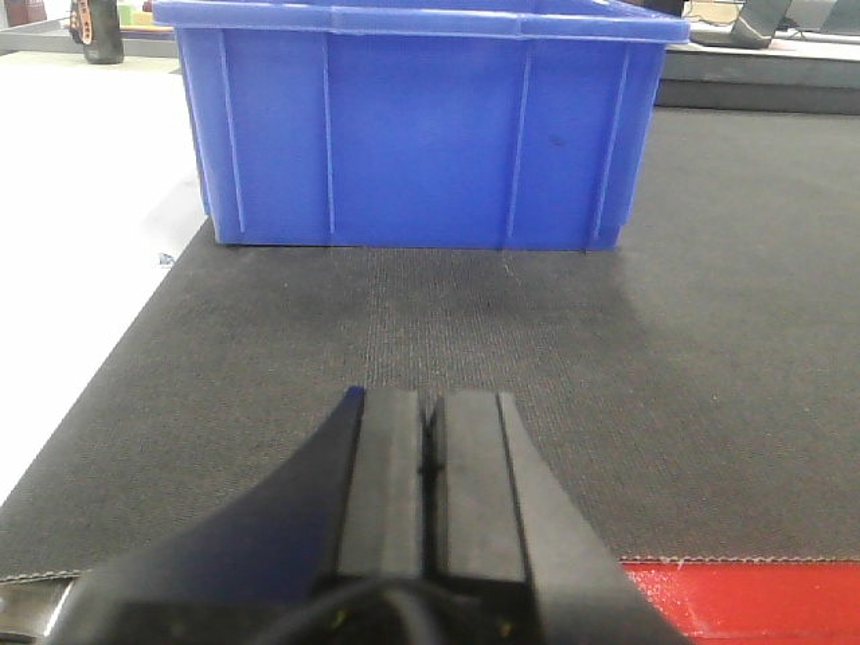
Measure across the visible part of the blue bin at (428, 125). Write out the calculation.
Actual span ≈ 31.7 cm
Opposite edges: (191, 125), (648, 125)
Apparent span = 648 - 191 = 457 px
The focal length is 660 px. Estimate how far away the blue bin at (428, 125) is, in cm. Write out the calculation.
Depth = focal length · actual span / apparent span = 660 · 31.7 / 457 = 45.8 cm
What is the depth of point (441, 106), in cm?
45.3
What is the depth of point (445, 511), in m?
0.08
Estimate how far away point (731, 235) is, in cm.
54.9
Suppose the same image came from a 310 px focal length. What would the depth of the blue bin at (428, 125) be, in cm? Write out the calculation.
Depth = focal length · actual span / apparent span = 310 · 31.7 / 457 = 21.5 cm
